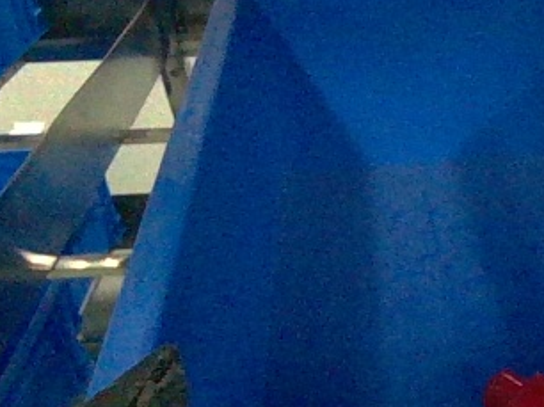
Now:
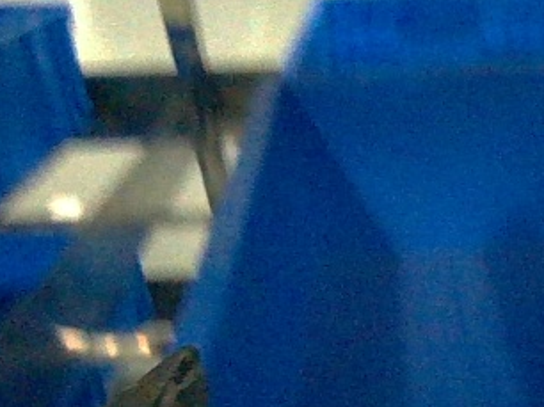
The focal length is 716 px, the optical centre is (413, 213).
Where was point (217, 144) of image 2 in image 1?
[178, 53]
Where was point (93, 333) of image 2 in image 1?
[59, 253]
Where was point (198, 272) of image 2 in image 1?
[159, 183]
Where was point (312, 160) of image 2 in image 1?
[276, 69]
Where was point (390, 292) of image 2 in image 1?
[360, 204]
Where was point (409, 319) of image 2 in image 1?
[381, 230]
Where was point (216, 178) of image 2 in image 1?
[177, 89]
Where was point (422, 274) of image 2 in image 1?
[393, 185]
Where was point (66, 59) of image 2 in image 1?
out of view
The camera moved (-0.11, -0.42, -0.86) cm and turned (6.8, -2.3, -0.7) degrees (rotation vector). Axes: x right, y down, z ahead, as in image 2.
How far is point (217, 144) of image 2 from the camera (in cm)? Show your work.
In image 1: (178, 53)
Lens distortion: small
With the camera's turn undone = (178, 53) rotated by (-6.8, 2.3, 0.7) degrees = (215, 139)
Parallax in y = 139 - 144 = -5 px, too small to triangulate
Estimated depth ≈ 100.5 cm
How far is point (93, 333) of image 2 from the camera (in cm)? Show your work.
In image 1: (59, 253)
Lens distortion: small
With the camera's turn undone = (59, 253) rotated by (-6.8, 2.3, 0.7) degrees = (89, 333)
Parallax in x = 89 - 93 = -4 px, too small to triangulate
Estimated depth ≈ 60.8 cm
